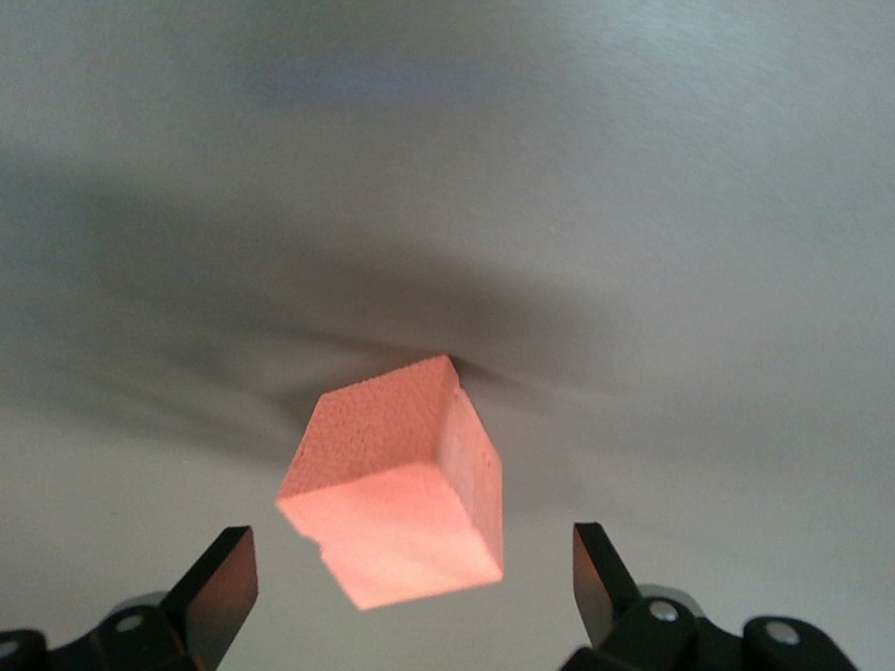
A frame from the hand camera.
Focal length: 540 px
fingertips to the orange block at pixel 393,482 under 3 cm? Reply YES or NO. YES
